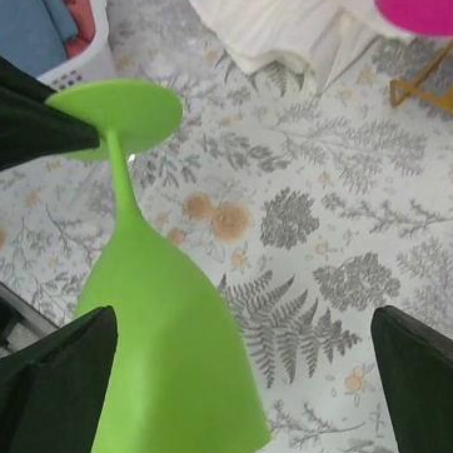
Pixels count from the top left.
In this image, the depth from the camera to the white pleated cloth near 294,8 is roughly 48.7 centimetres.
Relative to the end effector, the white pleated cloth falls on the right.
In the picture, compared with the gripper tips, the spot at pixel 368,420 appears lower.
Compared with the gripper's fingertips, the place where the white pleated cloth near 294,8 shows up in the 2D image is higher.
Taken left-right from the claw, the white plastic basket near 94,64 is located 15.6 centimetres left.
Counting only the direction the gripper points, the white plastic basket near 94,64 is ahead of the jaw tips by 38.4 centimetres.
